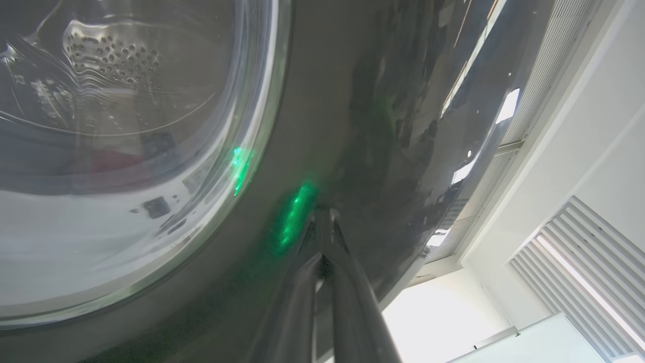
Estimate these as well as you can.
How far into the scene is point [495, 247], counting from the camera?
Answer: 2.18 m
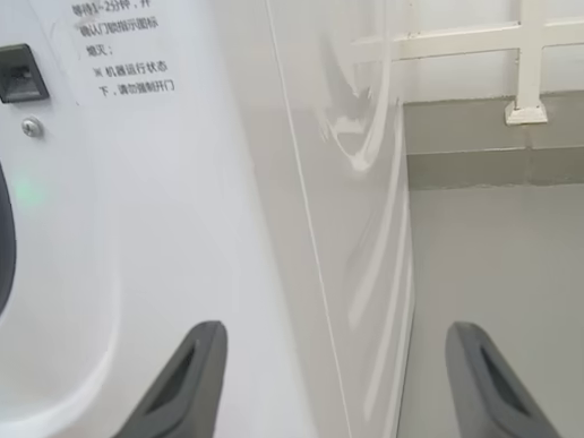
How far into the scene is the white railing at [534, 22], counting from the camera?
Answer: 0.90 m
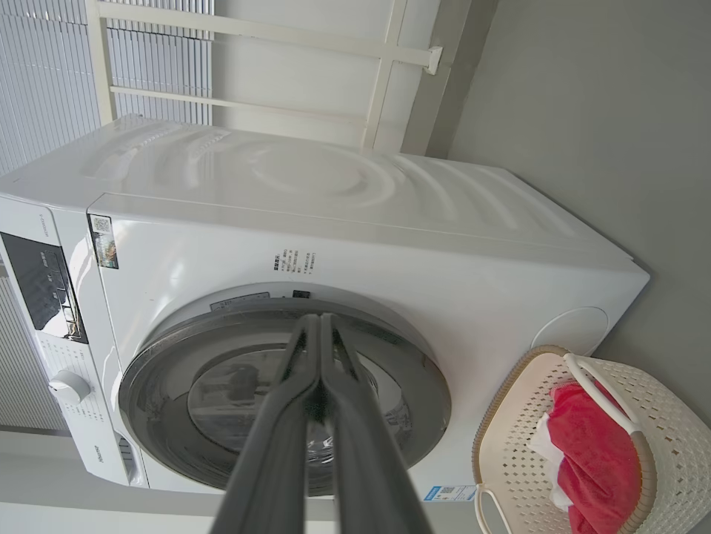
How far into the scene is point [630, 413], counting from the camera?
Answer: 0.39 m
